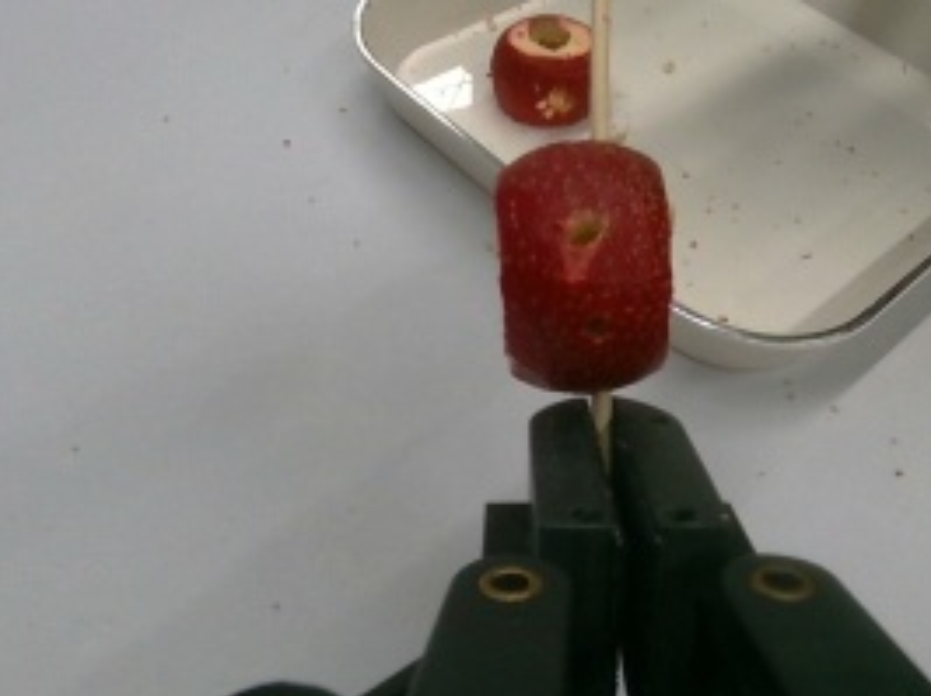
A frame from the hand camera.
A ruler laid along the red hawthorn fruit seen at (582, 194) would read about 28 millimetres.
A grasp on the red hawthorn fruit seen at (582, 194) requires a jaw opening of about 19 millimetres.
In this image, the depth of the tray is roughly 206 millimetres.
The image puts the red hawthorn fruit seen at (582, 194) at a depth of 81 millimetres.
